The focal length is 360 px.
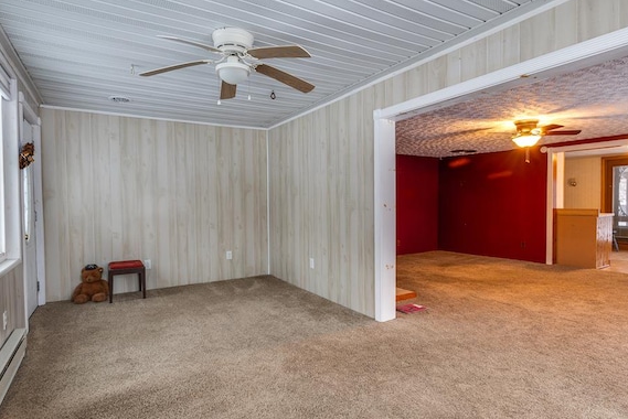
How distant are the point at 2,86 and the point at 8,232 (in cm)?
111

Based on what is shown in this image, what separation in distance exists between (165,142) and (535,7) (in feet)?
13.8

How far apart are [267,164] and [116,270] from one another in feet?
8.38

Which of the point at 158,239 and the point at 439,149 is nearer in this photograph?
the point at 158,239

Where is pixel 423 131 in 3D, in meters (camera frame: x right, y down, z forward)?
(1.61, -1.15, 5.39)

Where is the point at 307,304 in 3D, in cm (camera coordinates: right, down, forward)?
(-8, 107, 398)

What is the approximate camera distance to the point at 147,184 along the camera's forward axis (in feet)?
15.3

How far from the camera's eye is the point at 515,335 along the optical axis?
3.11 meters

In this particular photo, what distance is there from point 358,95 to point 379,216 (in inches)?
49.5

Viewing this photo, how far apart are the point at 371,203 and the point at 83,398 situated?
2698mm

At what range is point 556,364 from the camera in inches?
102

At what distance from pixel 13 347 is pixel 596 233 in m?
7.71

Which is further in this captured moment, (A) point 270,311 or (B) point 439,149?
(B) point 439,149

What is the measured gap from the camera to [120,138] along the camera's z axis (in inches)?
177

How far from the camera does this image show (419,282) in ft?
16.6

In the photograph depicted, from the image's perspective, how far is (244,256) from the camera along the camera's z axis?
17.6 feet

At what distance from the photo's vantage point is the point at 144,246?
4644mm

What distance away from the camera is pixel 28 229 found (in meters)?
3.50

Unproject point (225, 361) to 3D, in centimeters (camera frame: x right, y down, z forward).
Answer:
(-65, 112, 260)

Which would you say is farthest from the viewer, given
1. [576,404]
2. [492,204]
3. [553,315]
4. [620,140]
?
[492,204]

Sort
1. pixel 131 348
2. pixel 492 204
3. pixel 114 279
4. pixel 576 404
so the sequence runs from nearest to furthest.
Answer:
pixel 576 404 → pixel 131 348 → pixel 114 279 → pixel 492 204

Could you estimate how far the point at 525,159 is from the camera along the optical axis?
6.96 metres

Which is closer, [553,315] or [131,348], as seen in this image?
[131,348]
